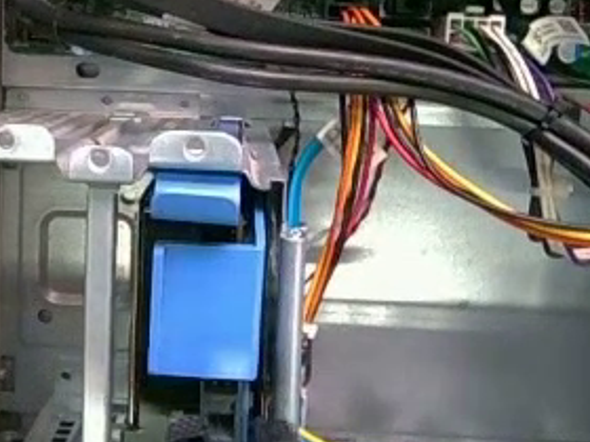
Measure the disk @ (203,314) to the drive cage @ (81,148), straight line. Use centimetres.
Answer:
My estimate is 3.9 cm.
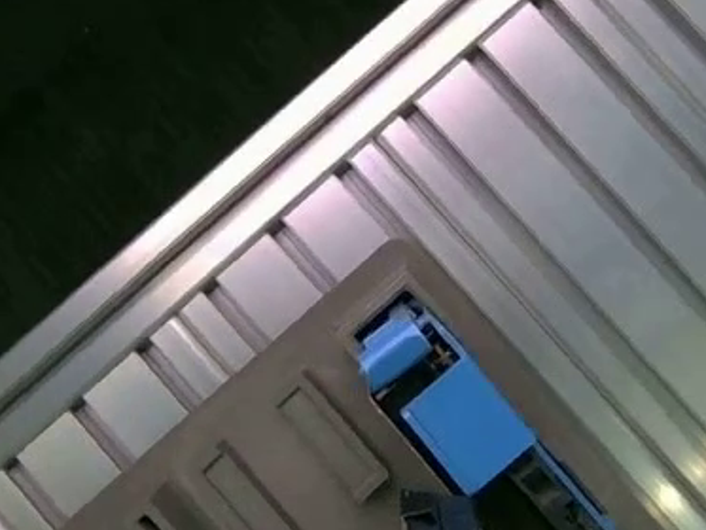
Measure the disk @ (445,424) to point (139,99), straight line. Use centimetres.
Answer:
My estimate is 109.1 cm.
